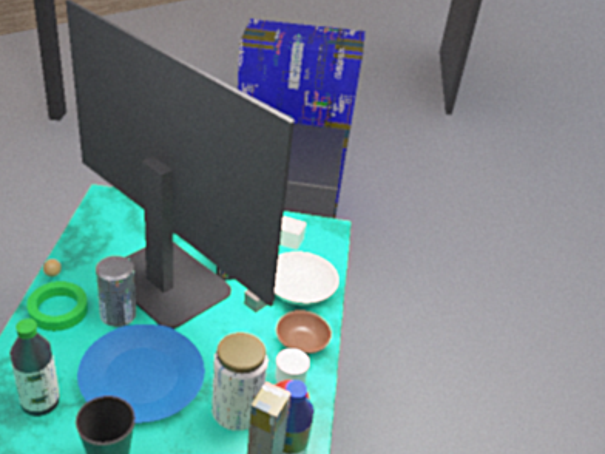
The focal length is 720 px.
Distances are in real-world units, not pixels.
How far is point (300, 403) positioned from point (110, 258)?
44.3 centimetres

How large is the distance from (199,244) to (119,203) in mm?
417

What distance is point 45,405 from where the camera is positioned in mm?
1091

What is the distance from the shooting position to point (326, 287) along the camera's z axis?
1.401 metres

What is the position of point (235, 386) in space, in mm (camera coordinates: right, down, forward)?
(-101, 237, 1060)

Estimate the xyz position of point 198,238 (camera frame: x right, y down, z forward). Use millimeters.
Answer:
(-181, 20, 1227)

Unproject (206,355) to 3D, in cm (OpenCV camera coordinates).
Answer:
(-17.0, 22.6, 124.4)

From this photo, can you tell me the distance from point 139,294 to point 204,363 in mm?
215

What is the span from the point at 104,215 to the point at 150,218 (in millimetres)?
309

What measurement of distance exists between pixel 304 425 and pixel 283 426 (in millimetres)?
57

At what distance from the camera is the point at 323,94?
2592 mm

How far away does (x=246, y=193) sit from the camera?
3.543ft

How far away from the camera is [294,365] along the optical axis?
1.199 m

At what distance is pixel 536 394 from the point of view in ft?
7.567

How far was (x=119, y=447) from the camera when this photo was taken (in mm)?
992

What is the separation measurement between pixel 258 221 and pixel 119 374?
0.366m

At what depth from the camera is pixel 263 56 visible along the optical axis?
252.4cm

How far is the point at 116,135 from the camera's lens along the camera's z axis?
4.213ft
